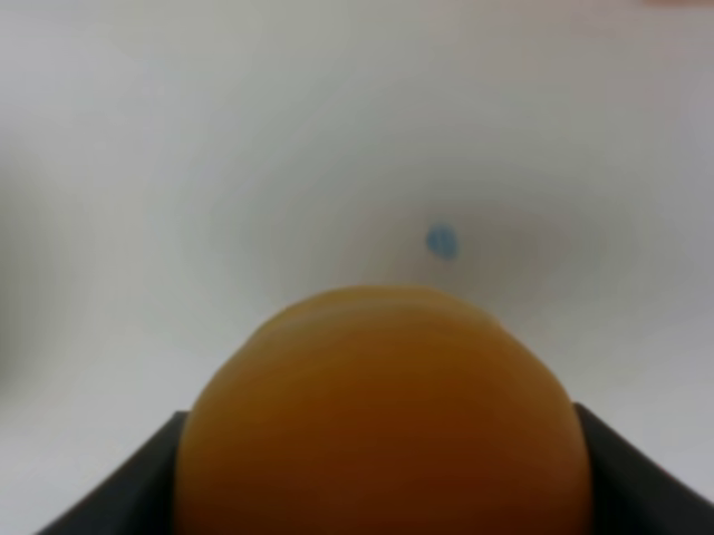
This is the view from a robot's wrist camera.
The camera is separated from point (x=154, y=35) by fifteen centimetres.
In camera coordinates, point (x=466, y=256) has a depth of seventeen centimetres.
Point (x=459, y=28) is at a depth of fifteen centimetres.
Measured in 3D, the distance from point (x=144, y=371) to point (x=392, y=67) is ten centimetres.
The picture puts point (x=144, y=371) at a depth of eighteen centimetres.
